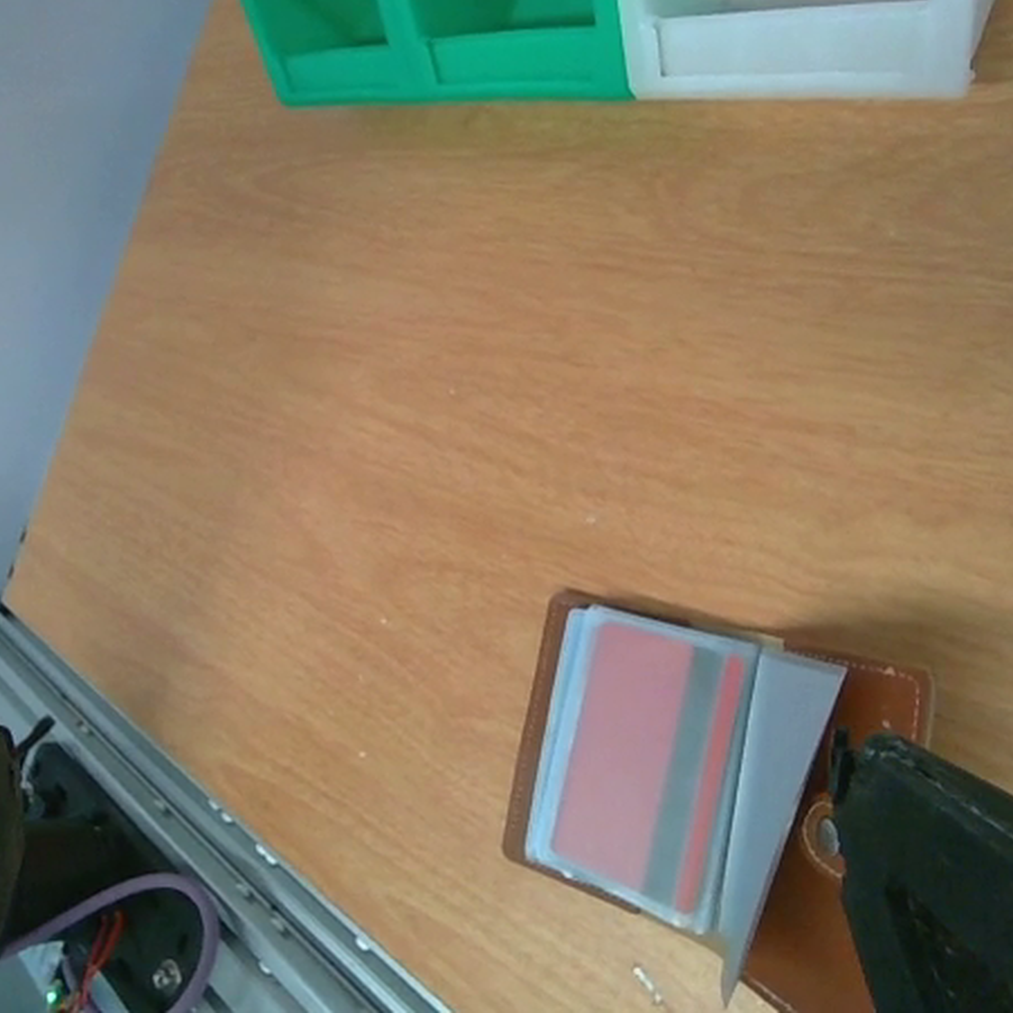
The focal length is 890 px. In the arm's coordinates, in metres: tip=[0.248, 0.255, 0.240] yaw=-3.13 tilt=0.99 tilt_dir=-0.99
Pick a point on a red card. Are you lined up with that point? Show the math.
Red card: pixel (636, 755)
Going straight down, the gripper lands at: (913, 775)
Error right in the image ≈ -0.083 m
Error up in the image ≈ 0.007 m
Image right, in the arm's axes = (cos(yaw), sin(yaw)) = (cos(-3.13), sin(-3.13)) = (-1.000, -0.012)
Image up, in the arm's axes = (-sin(yaw), cos(yaw)) = (0.012, -1.000)
Move = error right × image right + error up × image up = -0.083 × (-1.000, -0.012) + 0.007 × (0.012, -1.000) = (0.083, -0.006) m
New position = tip + move = (0.248, 0.255) + (0.083, -0.006) = (0.331, 0.249) m
Length of the move = √(0.083² + (-0.006)²) = 0.083 m
Lined up (within 0.02 m)? 0.083 ≥ 0.02, so no
